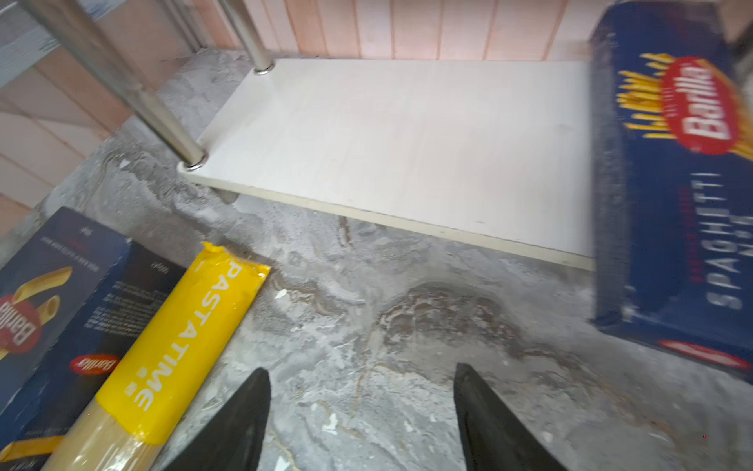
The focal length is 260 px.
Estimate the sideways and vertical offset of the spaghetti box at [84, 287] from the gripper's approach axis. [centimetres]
Left: 23.4 cm; down: 5.6 cm
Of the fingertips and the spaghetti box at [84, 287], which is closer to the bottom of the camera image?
The fingertips
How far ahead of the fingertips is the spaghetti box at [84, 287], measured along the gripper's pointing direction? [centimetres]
~12.4 cm
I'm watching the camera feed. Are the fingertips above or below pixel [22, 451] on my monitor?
Above
